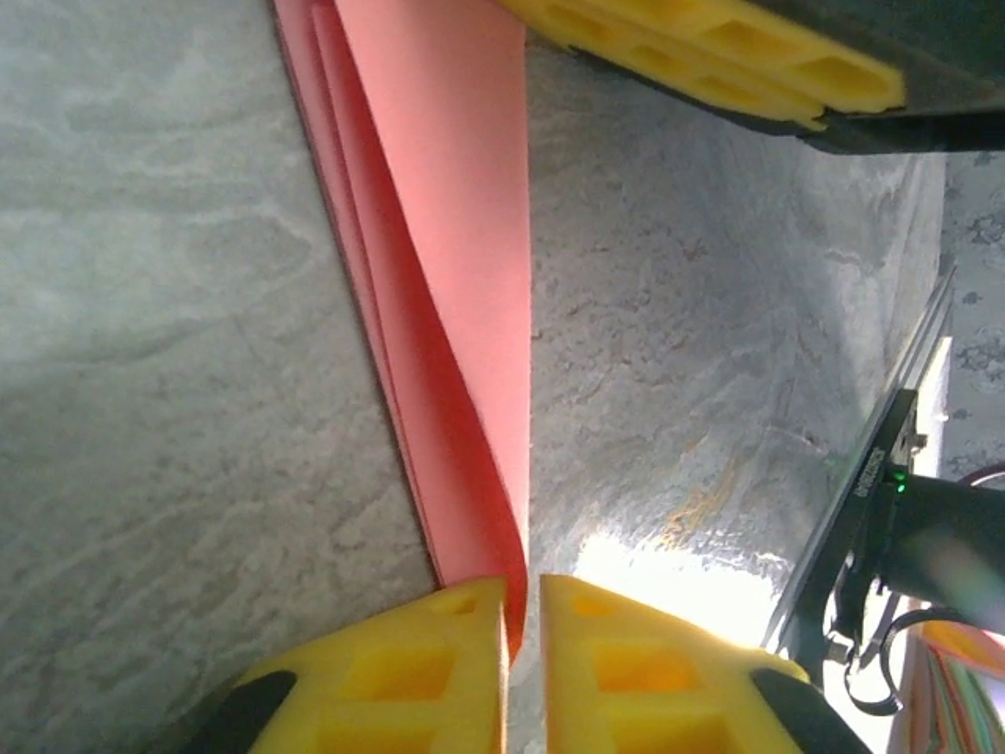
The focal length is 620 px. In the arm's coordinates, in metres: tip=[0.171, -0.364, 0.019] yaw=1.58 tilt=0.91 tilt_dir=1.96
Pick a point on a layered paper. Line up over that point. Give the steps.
Layered paper: at (456, 236)
Where the gripper would land: (479, 592)
Gap right in the image ~ -0.006 m
Gap up in the image ~ 0.055 m
Image right, in the arm's axes = (cos(yaw), sin(yaw)) = (cos(1.58), sin(1.58)) = (-0.009, 1.000)
Image up, in the arm's axes = (-sin(yaw), cos(yaw)) = (-1.000, -0.009)
Move = gap right * image right + gap up * image up = -0.006 * (-0.009, 1.000) + 0.055 * (-1.000, -0.009) = (-0.055, -0.006) m
Goal = tip + move = (0.171, -0.364) + (-0.055, -0.006) = (0.116, -0.370) m
Distance to move = sqrt((-0.055)**2 + (-0.006)**2) = 0.055 m
Already lined up (within 0.02 m)? 0.055 >= 0.02, so no
